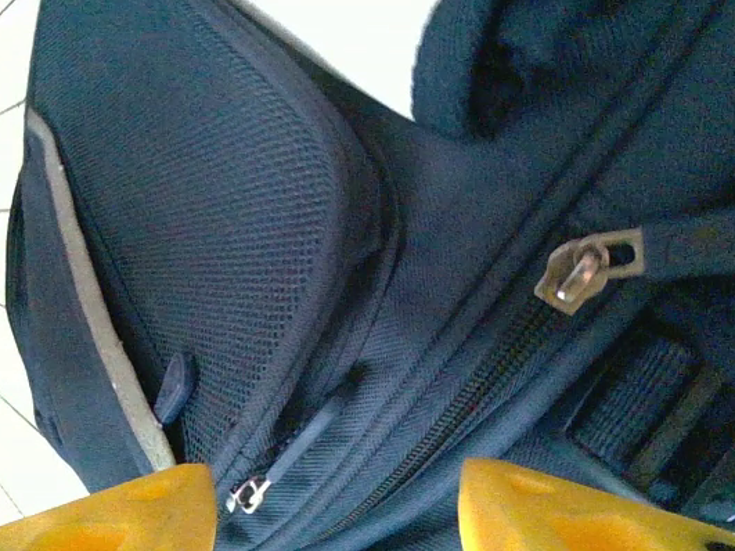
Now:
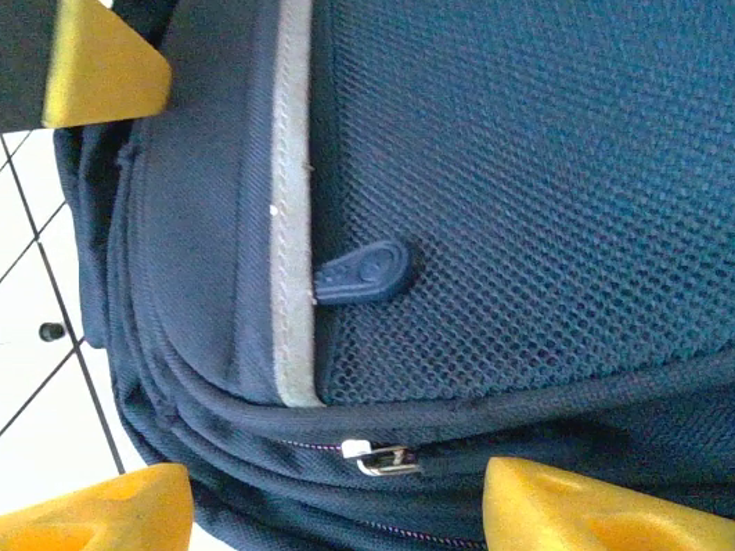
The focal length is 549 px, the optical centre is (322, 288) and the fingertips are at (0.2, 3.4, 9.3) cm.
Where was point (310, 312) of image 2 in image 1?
[161, 434]
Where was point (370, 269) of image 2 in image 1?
[174, 380]
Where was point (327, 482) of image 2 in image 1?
[270, 534]
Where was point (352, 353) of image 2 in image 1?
[197, 437]
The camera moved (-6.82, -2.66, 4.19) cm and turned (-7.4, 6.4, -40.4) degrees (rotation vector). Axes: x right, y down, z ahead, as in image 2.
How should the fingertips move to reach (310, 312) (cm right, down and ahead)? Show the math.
Match in image 1: (161, 434)
Lens distortion: small
Without the rotation = (161, 434) rotated by (7.4, -6.4, 40.4) degrees = (64, 207)
Parallax in x = 64 - 310 = -246 px
Pixels from centre = 64 - 322 = -258 px
Depth = (focal length × move right - pixels from centre × move ahead) / parallax = (549 × (-6.82) - (-258) × 4.19) / (-246) = (-3744.18 - (-1081.02)) / (-246) = -2663.16 / (-246) = 10.8 cm
Right of the camera = (x - centre x) × depth / focal length = (310 - 322) × 10.8 / 549 = -0.2 cm
Down from the camera = (y - centre y) × depth / focal length = (312 - 288) × 10.8 / 549 = 0.5 cm
Offset = (right, down, depth) - fingertips = (-0.2, 0.5, 10.8) - (0.2, 3.4, 9.3) = (-0.4, -2.9, 1.5) cm
Is that point where the fingertips would close? no
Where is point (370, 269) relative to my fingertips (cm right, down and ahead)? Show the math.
Match in image 1: (174, 380)
Lens distortion: small
Without the rotation = (174, 380) rotated by (7.4, -6.4, 40.4) degrees = (110, 173)
Parallax in x = 110 - 370 = -260 px
Pixels from centre = 110 - 322 = -212 px
Depth = (focal length × move right - pixels from centre × move ahead) / parallax = (549 × (-6.82) - (-212) × 4.19) / (-260) = (-3744.18 - (-888.28)) / (-260) = -2855.9 / (-260) = 11.0 cm
Right of the camera = (x - centre x) × depth / focal length = (370 - 322) × 11.0 / 549 = 1.0 cm
Down from the camera = (y - centre y) × depth / focal length = (269 - 288) × 11.0 / 549 = -0.4 cm
Offset = (right, down, depth) - fingertips = (1.0, -0.4, 11.0) - (0.2, 3.4, 9.3) = (0.8, -3.8, 1.7) cm
Is that point where the fingertips would close? no
